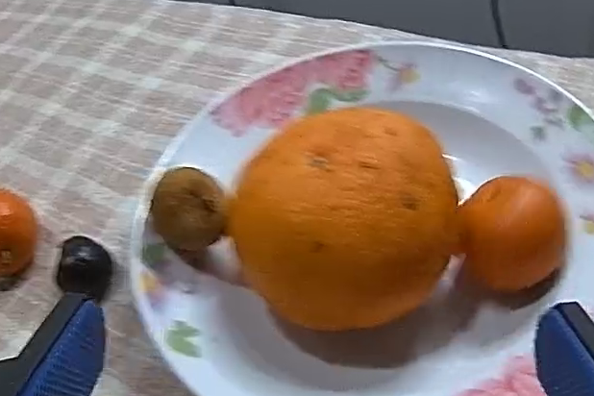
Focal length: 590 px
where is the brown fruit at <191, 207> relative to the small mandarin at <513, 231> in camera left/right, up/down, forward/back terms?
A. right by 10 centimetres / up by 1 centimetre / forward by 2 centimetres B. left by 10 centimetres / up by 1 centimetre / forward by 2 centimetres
B. left by 10 centimetres / up by 1 centimetre / forward by 2 centimetres
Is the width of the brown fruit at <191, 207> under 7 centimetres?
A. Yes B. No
A. Yes
